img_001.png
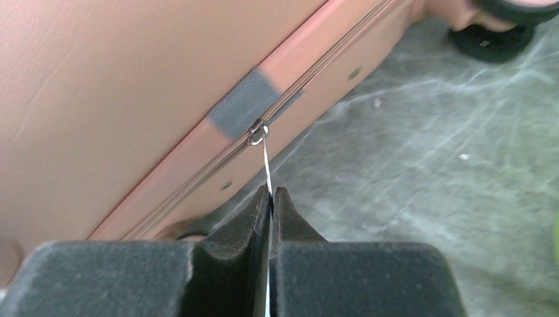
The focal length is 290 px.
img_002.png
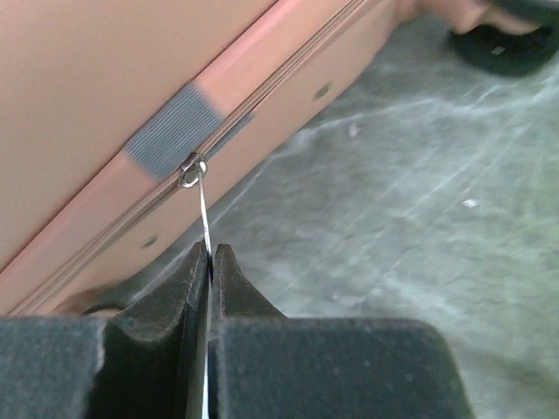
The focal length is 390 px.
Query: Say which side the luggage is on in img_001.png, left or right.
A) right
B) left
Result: B) left
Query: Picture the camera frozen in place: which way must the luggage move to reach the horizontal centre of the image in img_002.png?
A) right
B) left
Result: A) right
